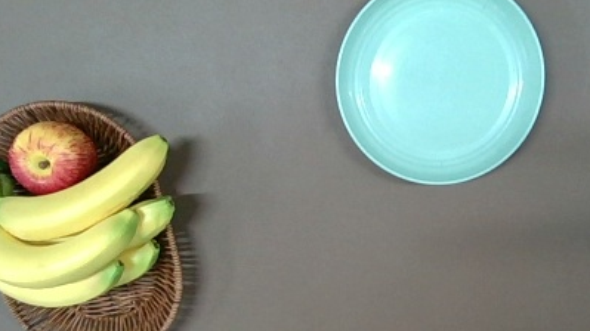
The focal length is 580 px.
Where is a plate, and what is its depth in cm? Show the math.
Pixel: (439, 64)
Edges: (336, 78), (543, 78)
Size in the image = 543 - 336 = 207 px
Physical size ~ 19.8 cm
Distance from the camera = focal length * physical size / size in the image = 580 * 19.8 / 207 = 55.5 cm
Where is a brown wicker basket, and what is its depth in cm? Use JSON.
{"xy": [117, 324], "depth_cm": 63.4}
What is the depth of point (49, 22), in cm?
57.6
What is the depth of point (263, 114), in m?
0.59
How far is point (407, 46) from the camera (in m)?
0.56
